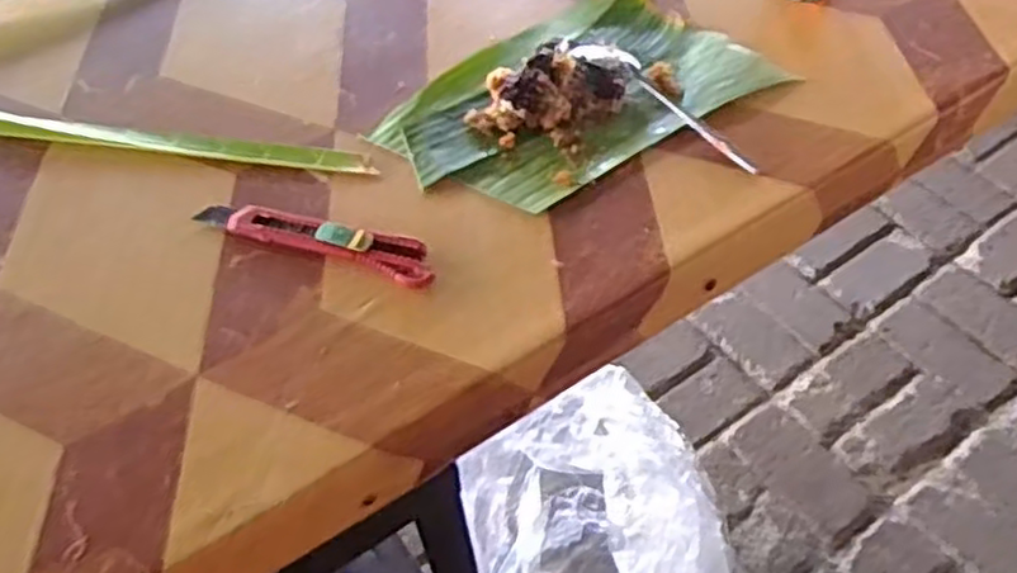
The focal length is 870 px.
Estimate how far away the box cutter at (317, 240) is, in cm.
55.6
